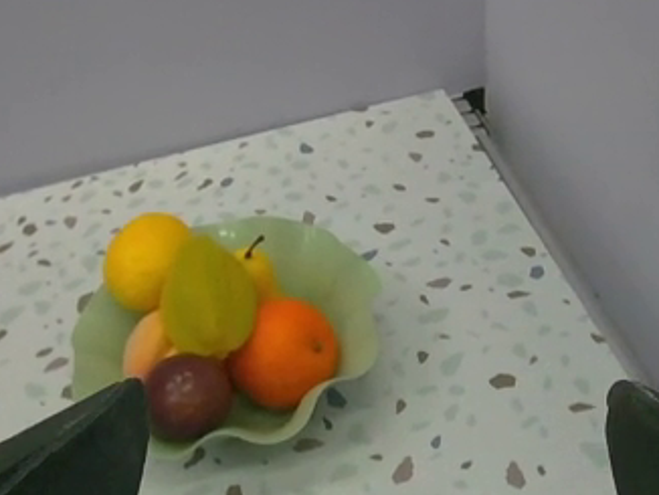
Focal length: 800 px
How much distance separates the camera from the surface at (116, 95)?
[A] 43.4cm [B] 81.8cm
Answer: B
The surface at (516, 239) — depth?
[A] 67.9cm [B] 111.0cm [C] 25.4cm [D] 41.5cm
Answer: A
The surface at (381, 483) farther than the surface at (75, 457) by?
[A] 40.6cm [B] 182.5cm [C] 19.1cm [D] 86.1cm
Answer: A
